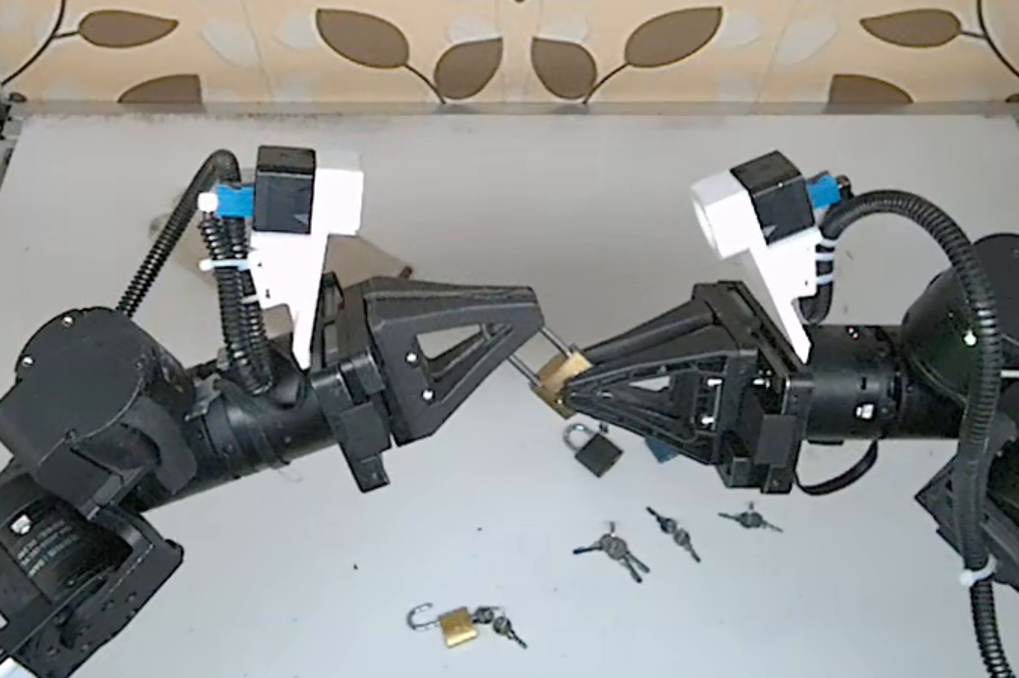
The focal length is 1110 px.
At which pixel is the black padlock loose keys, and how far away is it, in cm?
(611, 541), 90.9 cm
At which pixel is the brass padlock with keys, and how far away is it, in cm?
(455, 627), 86.2 cm
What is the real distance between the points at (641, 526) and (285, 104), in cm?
61.9
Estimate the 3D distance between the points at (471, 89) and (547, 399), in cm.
75.8
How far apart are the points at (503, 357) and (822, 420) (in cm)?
15.3
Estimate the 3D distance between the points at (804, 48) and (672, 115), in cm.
15.8
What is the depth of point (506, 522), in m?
0.923
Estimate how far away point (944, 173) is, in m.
1.177
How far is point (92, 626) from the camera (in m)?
0.473
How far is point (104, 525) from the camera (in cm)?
49.1
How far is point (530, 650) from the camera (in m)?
0.860
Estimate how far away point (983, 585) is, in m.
0.496
